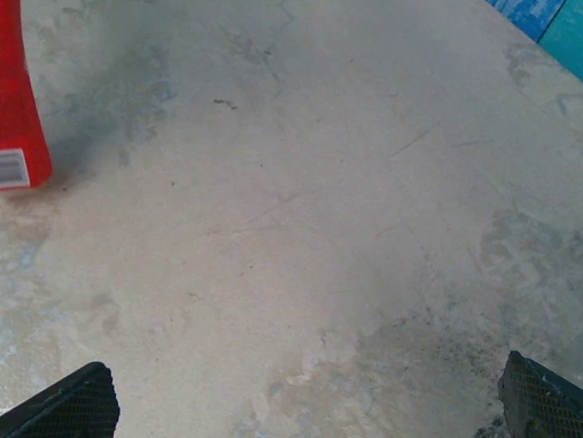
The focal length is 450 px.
Relative to the camera, the surface at [538, 370] sits at a depth of 8.0 centimetres.
From the camera's viewpoint, the farther of the surface at [162, 29] and the surface at [224, 128] is the surface at [162, 29].
Looking through the camera, the surface at [5, 16] is about 25.1 centimetres away.
